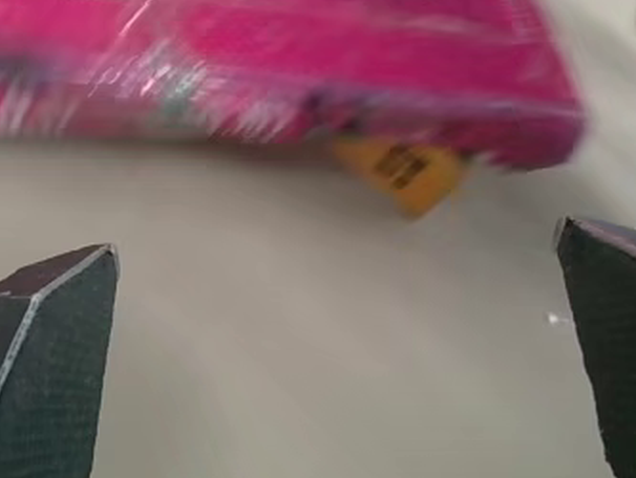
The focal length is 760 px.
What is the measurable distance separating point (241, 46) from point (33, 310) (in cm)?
12.4

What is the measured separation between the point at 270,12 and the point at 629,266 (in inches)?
5.26

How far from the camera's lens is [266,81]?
0.183 meters

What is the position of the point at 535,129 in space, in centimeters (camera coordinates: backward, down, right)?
(-23.8, -3.4, 6.7)

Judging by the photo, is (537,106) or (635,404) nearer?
(635,404)

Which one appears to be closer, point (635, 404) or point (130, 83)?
point (635, 404)

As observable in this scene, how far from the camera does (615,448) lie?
0.089m

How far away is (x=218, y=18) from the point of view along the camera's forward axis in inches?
7.17

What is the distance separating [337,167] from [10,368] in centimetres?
18.2

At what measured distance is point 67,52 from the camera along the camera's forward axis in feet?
0.508

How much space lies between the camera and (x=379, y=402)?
18.4 cm

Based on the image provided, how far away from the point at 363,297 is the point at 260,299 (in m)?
0.035

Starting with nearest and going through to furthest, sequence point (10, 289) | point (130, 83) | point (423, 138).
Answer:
1. point (10, 289)
2. point (130, 83)
3. point (423, 138)

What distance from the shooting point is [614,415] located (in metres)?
0.089

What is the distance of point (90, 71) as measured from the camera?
0.522 ft

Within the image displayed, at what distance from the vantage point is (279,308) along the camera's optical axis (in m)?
0.185

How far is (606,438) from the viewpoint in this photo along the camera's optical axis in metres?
0.091

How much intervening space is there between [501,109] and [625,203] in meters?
0.140

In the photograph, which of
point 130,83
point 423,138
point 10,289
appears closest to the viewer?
point 10,289

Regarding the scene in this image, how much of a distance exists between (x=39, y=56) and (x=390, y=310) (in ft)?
0.366

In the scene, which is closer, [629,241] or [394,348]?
[629,241]

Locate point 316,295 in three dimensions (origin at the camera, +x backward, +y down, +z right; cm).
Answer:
(-19.5, 1.4, -0.1)

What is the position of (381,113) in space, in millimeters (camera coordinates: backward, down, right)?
(-208, -34, 17)
